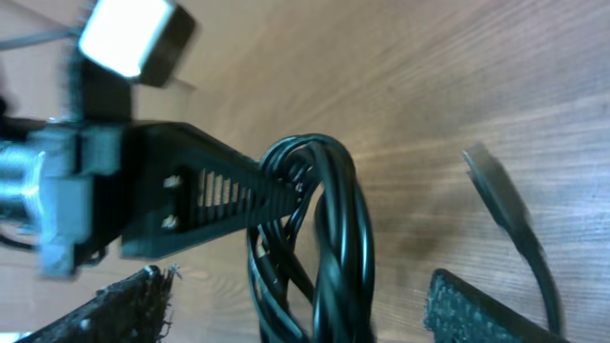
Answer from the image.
If a second camera were placed far out along the first camera's view direction, facing back at it, which object would it see as more distant, the coil or the loose plug?
1) the loose plug
2) the coil
2
Would a stick that only spans the distance from the camera to the loose plug be long enough to touch the coil from the camera?
1) no
2) yes
2
Putting the coil and the loose plug in a lunchbox without changing their sideways order in the image, on which side does the loose plug end up: left or right?
1) left
2) right
2
With the photo rotated by one half turn, is the loose plug to the right or left of the coil?
1) left
2) right
1
If the picture were flipped upside down, would the loose plug be below the coil?
1) yes
2) no
1
